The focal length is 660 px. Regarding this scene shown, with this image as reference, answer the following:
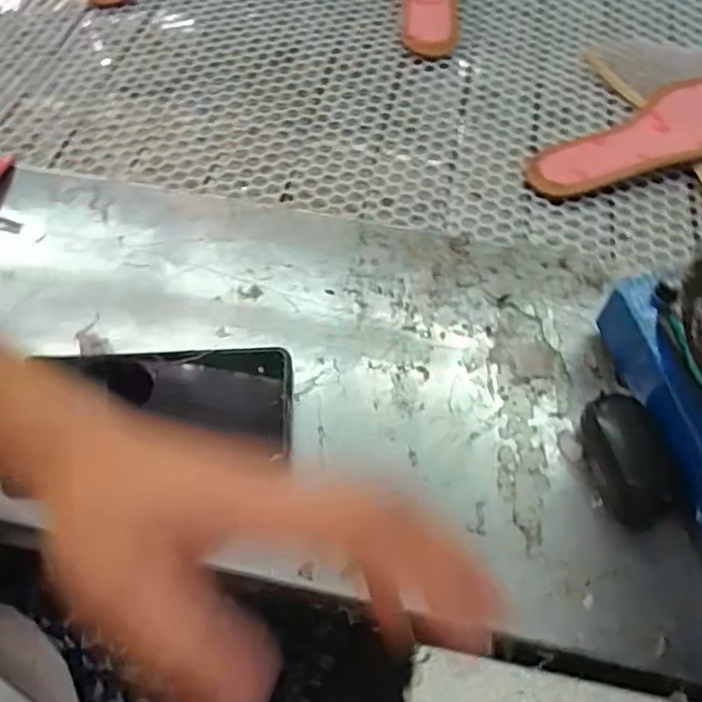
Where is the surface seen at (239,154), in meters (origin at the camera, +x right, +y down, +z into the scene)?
(-0.094, -0.165, 0.544)

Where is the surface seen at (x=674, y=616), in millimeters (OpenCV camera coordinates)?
(164, 134, 343)

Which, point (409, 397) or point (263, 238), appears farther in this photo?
point (263, 238)

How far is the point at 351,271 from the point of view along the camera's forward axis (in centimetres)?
45.4

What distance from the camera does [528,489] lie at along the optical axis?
0.379 metres

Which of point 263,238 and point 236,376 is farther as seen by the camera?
point 263,238

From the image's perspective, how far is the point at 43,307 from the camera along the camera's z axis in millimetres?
438

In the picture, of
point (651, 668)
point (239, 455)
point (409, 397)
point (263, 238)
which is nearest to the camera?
point (239, 455)

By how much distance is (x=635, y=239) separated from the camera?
494 millimetres

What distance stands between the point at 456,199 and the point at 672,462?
260mm

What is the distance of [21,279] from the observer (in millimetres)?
459

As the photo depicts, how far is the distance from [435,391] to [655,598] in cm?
16.0

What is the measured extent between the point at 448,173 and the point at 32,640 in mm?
445

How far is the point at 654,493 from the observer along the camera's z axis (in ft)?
1.182

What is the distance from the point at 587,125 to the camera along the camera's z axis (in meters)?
0.568

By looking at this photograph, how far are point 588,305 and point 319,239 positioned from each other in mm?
188

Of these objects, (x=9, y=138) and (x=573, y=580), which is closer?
(x=573, y=580)

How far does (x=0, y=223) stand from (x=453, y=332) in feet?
1.090

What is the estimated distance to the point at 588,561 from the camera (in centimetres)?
35.8

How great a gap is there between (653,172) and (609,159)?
38 mm

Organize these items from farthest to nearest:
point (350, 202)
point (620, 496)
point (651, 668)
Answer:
point (350, 202) → point (620, 496) → point (651, 668)

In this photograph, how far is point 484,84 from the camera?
591 millimetres

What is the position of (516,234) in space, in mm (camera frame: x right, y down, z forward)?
(128, -91, 502)
